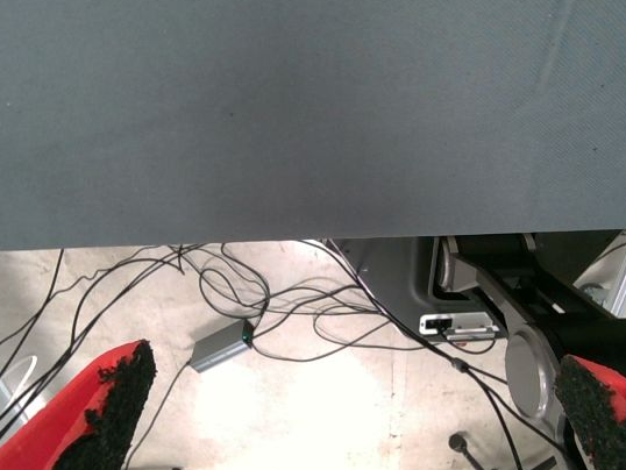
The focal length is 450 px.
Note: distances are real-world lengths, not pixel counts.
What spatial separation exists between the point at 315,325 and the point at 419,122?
1.269 m

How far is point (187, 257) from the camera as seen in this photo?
1.291 metres

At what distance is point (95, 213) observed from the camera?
21.6cm

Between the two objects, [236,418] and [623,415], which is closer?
[623,415]

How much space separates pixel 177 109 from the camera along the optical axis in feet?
0.626

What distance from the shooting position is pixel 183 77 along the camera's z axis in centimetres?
18.4

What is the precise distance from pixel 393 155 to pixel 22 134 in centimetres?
16.1

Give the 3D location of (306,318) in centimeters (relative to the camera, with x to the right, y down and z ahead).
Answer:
(-2.0, 26.0, 140.5)

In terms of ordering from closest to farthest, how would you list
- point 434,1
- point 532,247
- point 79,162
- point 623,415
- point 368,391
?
point 623,415
point 434,1
point 79,162
point 532,247
point 368,391

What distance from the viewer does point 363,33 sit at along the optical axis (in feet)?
0.578

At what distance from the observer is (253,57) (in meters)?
0.180

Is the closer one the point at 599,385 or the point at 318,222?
the point at 599,385

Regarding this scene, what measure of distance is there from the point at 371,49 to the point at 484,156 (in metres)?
0.069

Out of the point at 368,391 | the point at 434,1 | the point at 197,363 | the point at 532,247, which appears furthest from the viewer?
the point at 368,391

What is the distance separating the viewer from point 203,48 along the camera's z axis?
0.178 meters

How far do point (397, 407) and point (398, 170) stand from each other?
1.595 metres

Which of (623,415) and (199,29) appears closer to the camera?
(623,415)

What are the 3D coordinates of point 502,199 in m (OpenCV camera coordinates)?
(0.089, -0.017, 0.214)

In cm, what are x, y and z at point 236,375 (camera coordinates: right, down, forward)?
(-26.4, 48.5, 154.3)

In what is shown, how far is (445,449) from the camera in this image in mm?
1762

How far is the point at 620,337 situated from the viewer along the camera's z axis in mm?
501

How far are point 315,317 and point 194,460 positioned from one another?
93.2 cm

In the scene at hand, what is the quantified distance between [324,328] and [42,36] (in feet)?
4.315
